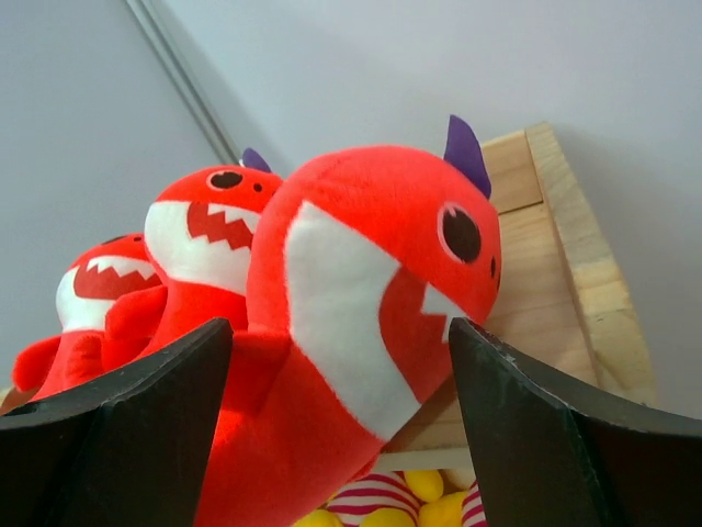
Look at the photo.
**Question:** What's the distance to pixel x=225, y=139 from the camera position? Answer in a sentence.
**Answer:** I'd estimate 699 millimetres.

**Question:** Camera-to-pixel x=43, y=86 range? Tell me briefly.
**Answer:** Around 581 millimetres.

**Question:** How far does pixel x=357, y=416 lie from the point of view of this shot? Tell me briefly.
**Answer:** Roughly 154 millimetres.

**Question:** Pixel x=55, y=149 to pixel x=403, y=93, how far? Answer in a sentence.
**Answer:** My estimate is 515 millimetres.

